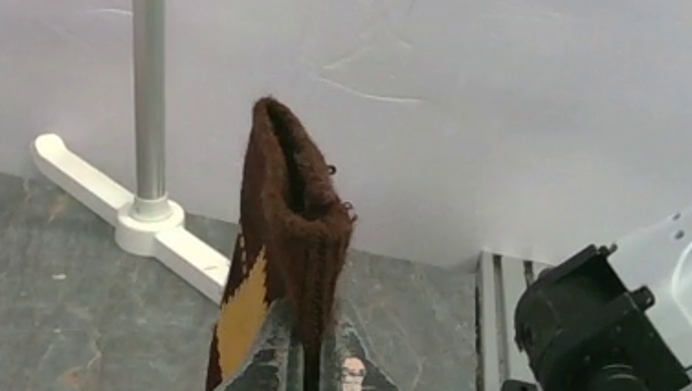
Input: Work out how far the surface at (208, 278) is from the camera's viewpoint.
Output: 24.2 in.
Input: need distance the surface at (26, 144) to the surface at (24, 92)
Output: 2.1 in.
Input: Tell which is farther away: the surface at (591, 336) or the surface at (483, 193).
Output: The surface at (483, 193).
